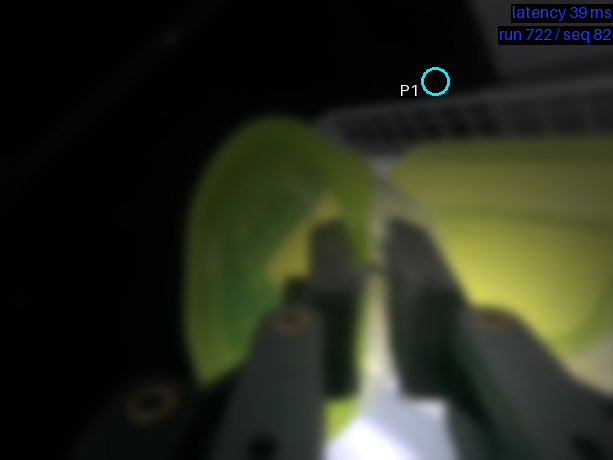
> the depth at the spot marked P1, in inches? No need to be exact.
Approx. 52 inches
